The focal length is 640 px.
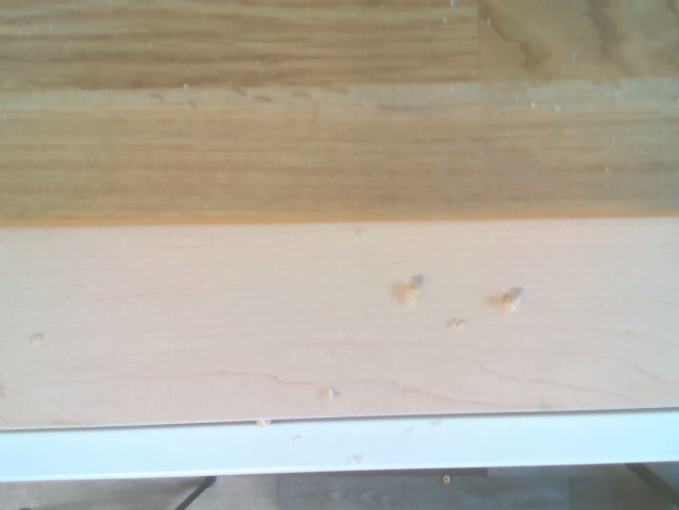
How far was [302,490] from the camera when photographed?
0.64 m

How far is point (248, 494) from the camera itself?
2.081 ft

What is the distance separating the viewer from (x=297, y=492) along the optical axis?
2.085 feet
